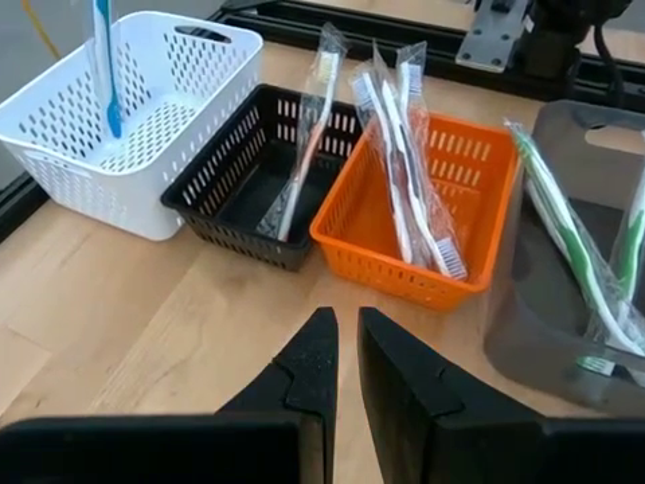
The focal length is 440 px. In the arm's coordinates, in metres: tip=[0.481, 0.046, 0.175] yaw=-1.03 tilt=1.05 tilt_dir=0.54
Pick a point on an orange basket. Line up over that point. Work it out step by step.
Orange basket: at (477, 202)
Where the gripper would land: (323, 479)
Gap right in the picture ~ 0.133 m
Gap up in the picture ~ 0.200 m
Picture right, in the arm's axes = (cos(yaw), sin(yaw)) = (cos(-1.03), sin(-1.03)) = (0.515, -0.857)
Picture up, in the arm's axes = (-sin(yaw), cos(yaw)) = (0.857, 0.515)
Move = gap right * picture right + gap up * picture up = 0.133 * (0.515, -0.857) + 0.200 * (0.857, 0.515) = (0.240, -0.011) m
Goal = tip + move = (0.481, 0.046) + (0.240, -0.011) = (0.721, 0.035) m
Length of the move = sqrt(0.240**2 + (-0.011)**2) = 0.240 m
Lined up before the move (within 0.02 m)? 0.240 >= 0.02, so no
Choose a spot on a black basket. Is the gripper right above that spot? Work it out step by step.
Black basket: at (261, 176)
Where the gripper would land: (323, 479)
Gap right in the picture ~ -0.047 m
Gap up in the picture ~ 0.240 m
Picture right, in the arm's axes = (cos(yaw), sin(yaw)) = (cos(-1.03), sin(-1.03)) = (0.515, -0.857)
Picture up, in the arm's axes = (-sin(yaw), cos(yaw)) = (0.857, 0.515)
Move = gap right * picture right + gap up * picture up = -0.047 * (0.515, -0.857) + 0.240 * (0.857, 0.515) = (0.181, 0.164) m
Goal = tip + move = (0.481, 0.046) + (0.181, 0.164) = (0.662, 0.210) m
Length of the move = sqrt(0.181**2 + 0.164**2) = 0.244 m
Lined up (within 0.02 m)? 0.244 >= 0.02, so no
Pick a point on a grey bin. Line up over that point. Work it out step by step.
Grey bin: at (544, 280)
Where the gripper would land: (323, 479)
Gap right in the picture ~ 0.164 m
Gap up in the picture ~ 0.125 m
Picture right, in the arm's axes = (cos(yaw), sin(yaw)) = (cos(-1.03), sin(-1.03)) = (0.515, -0.857)
Picture up, in the arm's axes = (-sin(yaw), cos(yaw)) = (0.857, 0.515)
Move = gap right * picture right + gap up * picture up = 0.164 * (0.515, -0.857) + 0.125 * (0.857, 0.515) = (0.192, -0.076) m
Goal = tip + move = (0.481, 0.046) + (0.192, -0.076) = (0.673, -0.030) m
Length of the move = sqrt(0.192**2 + (-0.076)**2) = 0.206 m
Lined up before the move (within 0.02 m)? 0.206 >= 0.02, so no
